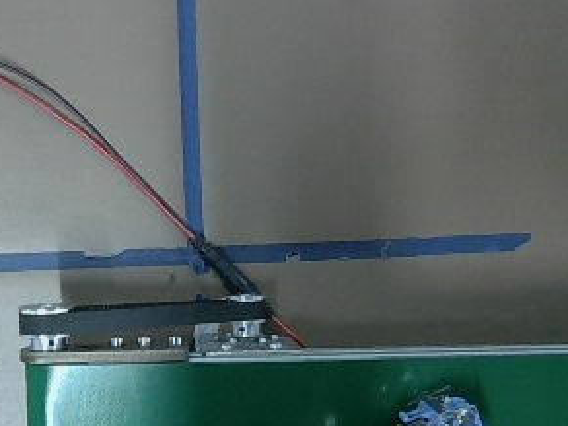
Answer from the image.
**Question:** Give me the range from the camera to the point at (434, 284).
**Answer:** roughly 51.8 cm

**Question:** What depth would a depth sensor at the camera report for the point at (156, 265)?
**Answer:** roughly 49.7 cm

**Question:** Looking at this photo, what's the depth of the point at (279, 234)?
**Answer:** roughly 50.6 cm

**Question:** What's the depth of the point at (127, 111) in this frame?
**Answer:** roughly 49.4 cm

**Question:** How much farther off is the point at (199, 164) than the point at (216, 390)?
**Answer:** roughly 7.0 cm

**Question:** Is the point at (504, 193) less than 88 cm away from where the picture was taken? Reply YES or NO.
**Answer:** YES

